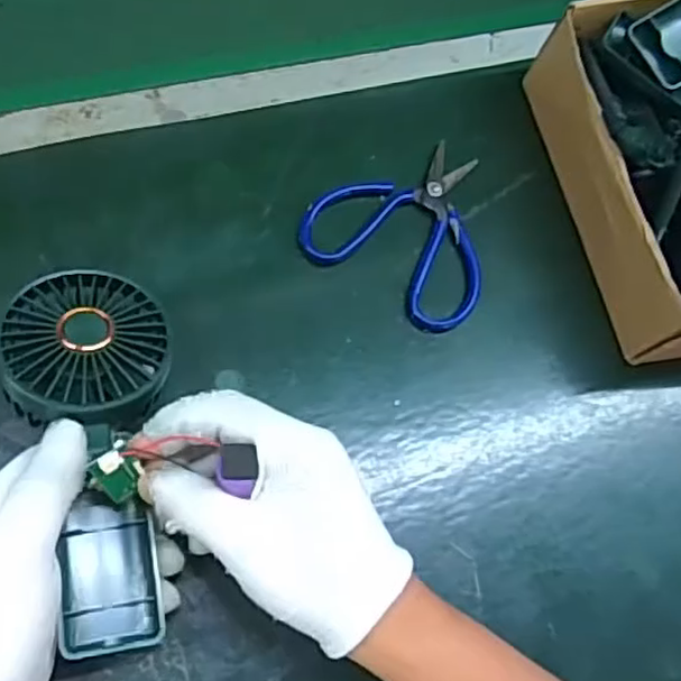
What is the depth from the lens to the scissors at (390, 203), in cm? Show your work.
Edges: (442, 140), (441, 334)
Real size across the view ≈ 12.0 cm
Size in the image = √((442 − 441)² + (334 − 140)²) = 194 px
Focal length ≈ 730 px
Distance from the camera = focal length × real size ÷ size in the image = 730 × 12.0 ÷ 194 = 45.2 cm
